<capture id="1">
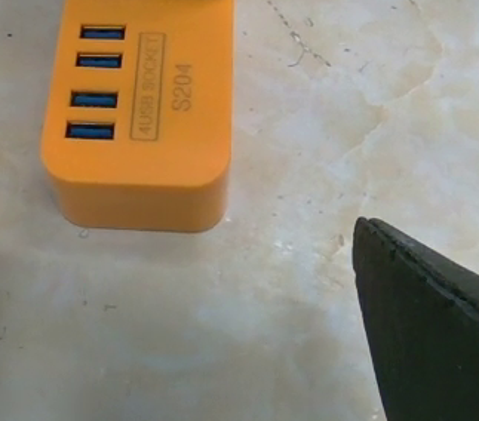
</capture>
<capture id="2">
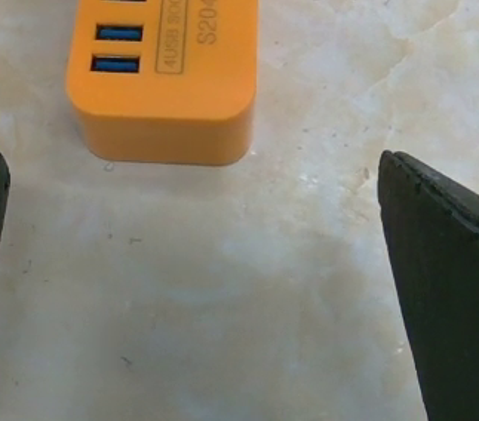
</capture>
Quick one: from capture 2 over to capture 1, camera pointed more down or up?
Up.

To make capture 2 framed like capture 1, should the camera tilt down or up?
Up.

